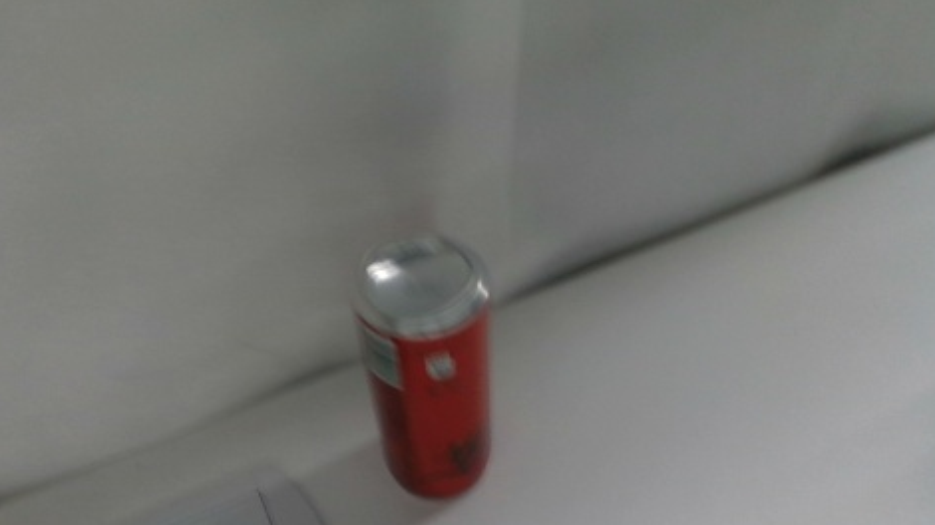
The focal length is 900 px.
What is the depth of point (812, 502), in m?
0.442
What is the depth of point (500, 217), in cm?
47.1
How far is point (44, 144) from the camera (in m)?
0.324
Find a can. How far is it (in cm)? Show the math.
Position in the image: (422, 295)
Opposite edges: (367, 366), (489, 365)
Span in the image = √((489 − 367)² + (366 − 365)²) = 122 px
Actual span ≈ 5.4 cm
Depth = focal length × actual span / span in the image = 900 × 5.4 / 122 = 39.8 cm
